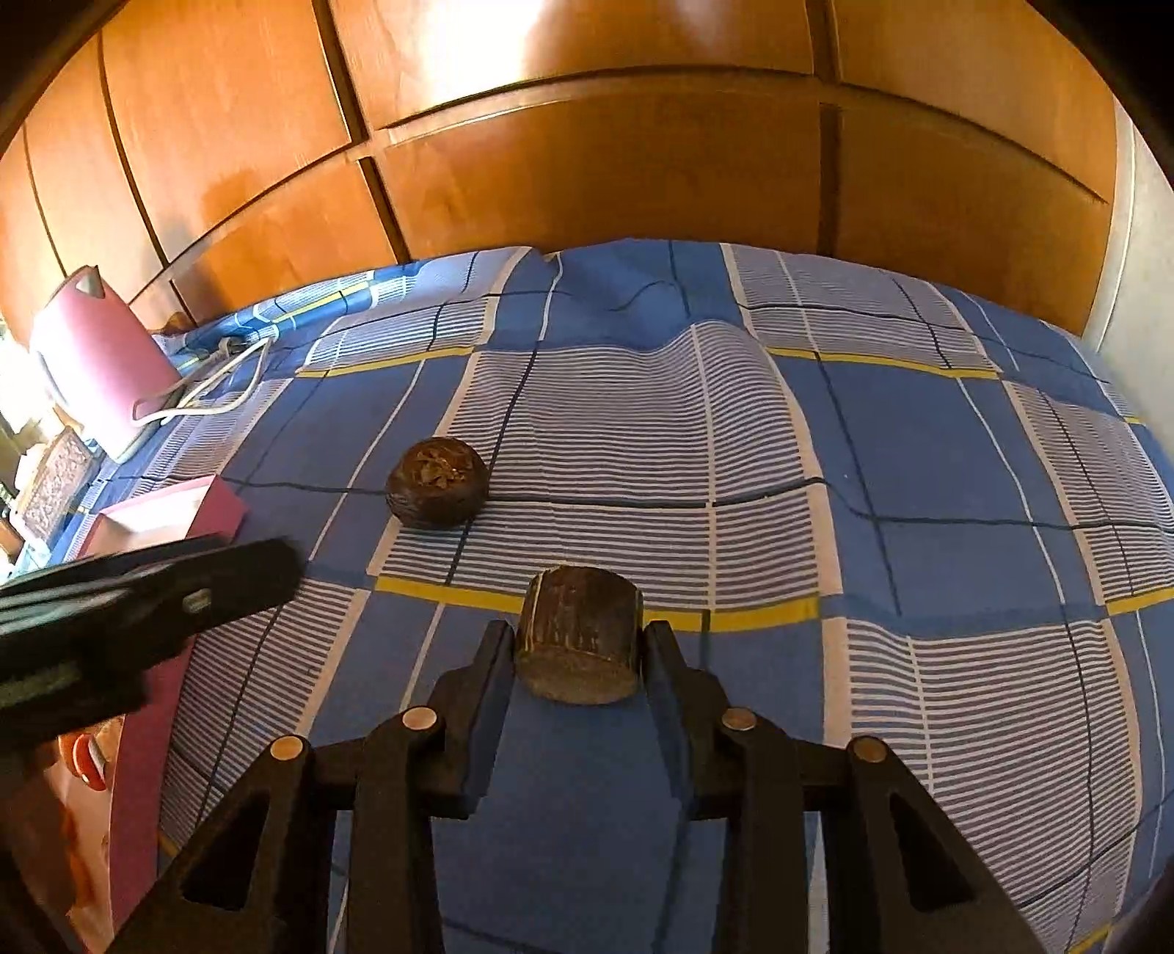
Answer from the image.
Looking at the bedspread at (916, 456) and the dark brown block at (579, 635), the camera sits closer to the dark brown block.
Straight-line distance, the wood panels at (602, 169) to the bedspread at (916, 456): 12 inches.
